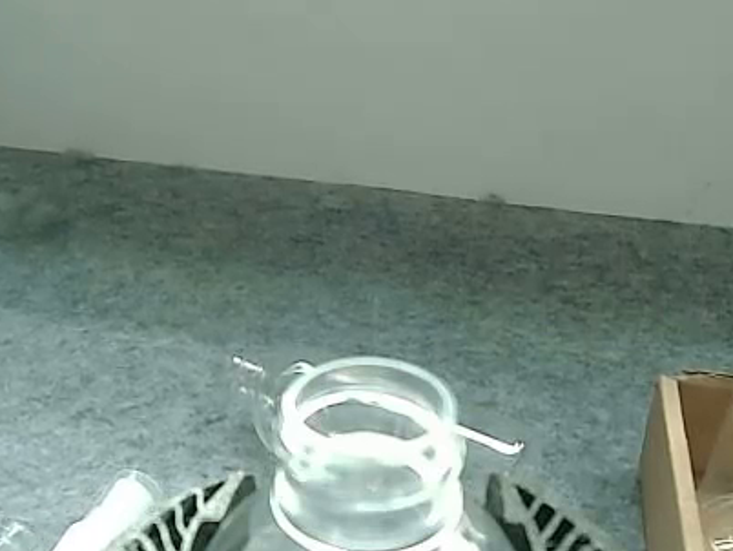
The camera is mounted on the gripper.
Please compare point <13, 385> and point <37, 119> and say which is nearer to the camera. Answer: That would be point <13, 385>.
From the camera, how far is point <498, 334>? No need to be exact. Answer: Around 36 cm.
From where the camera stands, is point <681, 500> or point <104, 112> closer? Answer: The closer one is point <681, 500>.
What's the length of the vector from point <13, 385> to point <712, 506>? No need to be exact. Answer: Estimated: 26 cm.
